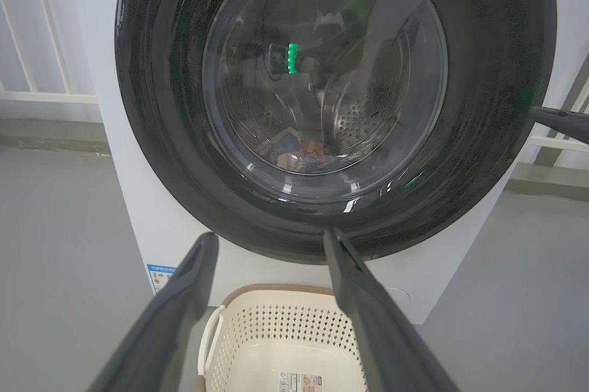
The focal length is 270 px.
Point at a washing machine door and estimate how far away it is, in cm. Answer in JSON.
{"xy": [160, 135], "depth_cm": 32.5}
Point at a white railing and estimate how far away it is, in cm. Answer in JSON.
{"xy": [12, 98], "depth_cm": 111.9}
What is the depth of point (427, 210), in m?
0.34
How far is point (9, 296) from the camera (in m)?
0.55
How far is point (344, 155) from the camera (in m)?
0.38
